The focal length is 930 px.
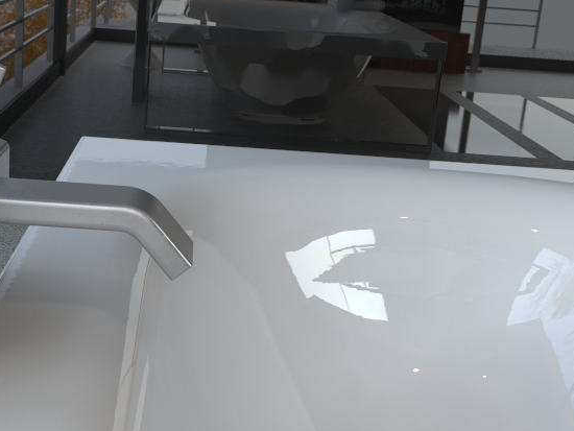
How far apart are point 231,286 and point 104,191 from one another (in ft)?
2.16

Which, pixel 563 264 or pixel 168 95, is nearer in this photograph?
pixel 563 264

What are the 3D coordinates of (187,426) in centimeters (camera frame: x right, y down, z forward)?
(-12, 25, 113)

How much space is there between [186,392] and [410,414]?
585mm

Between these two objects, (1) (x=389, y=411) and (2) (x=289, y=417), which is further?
(1) (x=389, y=411)

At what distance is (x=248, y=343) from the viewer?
152 cm

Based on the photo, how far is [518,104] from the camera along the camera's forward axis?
3.05 metres

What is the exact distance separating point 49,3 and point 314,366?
1.71 meters

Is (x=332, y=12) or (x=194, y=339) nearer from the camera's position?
(x=194, y=339)

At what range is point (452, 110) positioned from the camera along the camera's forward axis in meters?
3.04

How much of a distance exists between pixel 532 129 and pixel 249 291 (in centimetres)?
180

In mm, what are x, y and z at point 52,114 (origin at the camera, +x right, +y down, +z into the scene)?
(-756, -326, 2927)

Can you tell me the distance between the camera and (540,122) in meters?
3.08

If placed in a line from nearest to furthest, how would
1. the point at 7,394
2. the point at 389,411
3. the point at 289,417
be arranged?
the point at 7,394 → the point at 289,417 → the point at 389,411

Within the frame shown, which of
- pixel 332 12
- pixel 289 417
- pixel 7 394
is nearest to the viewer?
pixel 7 394

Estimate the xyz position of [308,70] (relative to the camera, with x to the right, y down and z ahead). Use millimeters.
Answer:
(68, -464, 2959)

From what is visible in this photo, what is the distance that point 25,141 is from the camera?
2946 mm

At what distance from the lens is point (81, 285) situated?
1.06 metres

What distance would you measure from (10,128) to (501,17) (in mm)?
1606

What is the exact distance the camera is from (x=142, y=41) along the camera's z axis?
2.89 m

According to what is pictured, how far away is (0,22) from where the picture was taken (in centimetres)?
282

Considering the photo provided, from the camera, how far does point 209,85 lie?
9.66 feet

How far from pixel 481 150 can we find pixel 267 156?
4.89 ft
